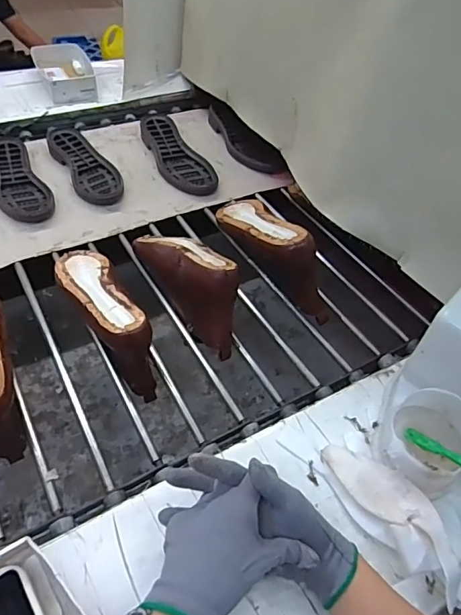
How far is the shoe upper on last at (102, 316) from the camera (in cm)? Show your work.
Edges: (62, 255), (156, 396)
Physical span: about 24.3 cm
Apparent span = sqrt((156 - 62)^2 + (396 - 255)^2) = 169 px
Focal length: about 460 px
Depth = focal length * physical span / apparent span = 460 * 24.3 / 169 = 66.1 cm
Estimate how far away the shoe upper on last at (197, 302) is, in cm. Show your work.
Edges: (142, 236), (229, 358)
Physical span: about 22.6 cm
Apparent span = sqrt((229 - 142)^2 + (358 - 236)^2) = 150 px
Depth = focal length * physical span / apparent span = 460 * 22.6 / 150 = 69.3 cm
